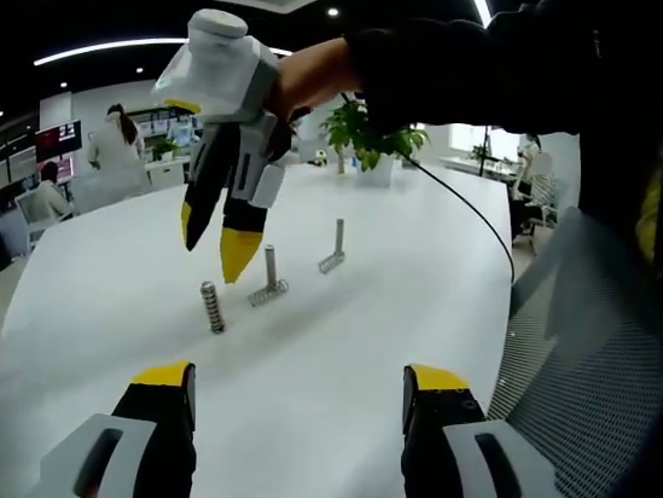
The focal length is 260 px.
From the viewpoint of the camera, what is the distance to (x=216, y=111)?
0.471 ft

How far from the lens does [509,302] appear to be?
0.299 meters

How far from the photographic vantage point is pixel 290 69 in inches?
6.19

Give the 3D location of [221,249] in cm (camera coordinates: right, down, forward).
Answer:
(-8.4, 0.0, 18.4)

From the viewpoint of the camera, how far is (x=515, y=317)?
312 mm

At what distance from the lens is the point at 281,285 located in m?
0.323

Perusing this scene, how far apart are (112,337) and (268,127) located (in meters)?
0.276

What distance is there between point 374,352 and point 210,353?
6.20 inches

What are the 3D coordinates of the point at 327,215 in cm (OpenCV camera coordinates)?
(-0.8, -7.7, 59.4)

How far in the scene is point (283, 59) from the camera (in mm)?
162

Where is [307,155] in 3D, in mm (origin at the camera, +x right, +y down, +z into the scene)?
(-152, -621, 1614)

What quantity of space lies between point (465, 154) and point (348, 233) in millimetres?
5145

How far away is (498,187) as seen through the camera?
4.191 feet

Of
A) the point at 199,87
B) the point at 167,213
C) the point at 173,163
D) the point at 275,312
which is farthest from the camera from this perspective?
the point at 173,163

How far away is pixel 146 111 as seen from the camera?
3.651 metres

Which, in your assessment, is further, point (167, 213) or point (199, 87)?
point (167, 213)

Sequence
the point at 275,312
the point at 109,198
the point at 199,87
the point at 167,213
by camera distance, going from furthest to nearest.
1. the point at 109,198
2. the point at 167,213
3. the point at 275,312
4. the point at 199,87

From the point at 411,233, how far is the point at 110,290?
1.815ft

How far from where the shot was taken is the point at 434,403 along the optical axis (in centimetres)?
7.5

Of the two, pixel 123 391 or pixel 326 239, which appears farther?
pixel 326 239

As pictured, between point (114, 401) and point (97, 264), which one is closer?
point (114, 401)

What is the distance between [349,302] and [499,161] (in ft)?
10.429

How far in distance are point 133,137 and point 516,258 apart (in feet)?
13.039
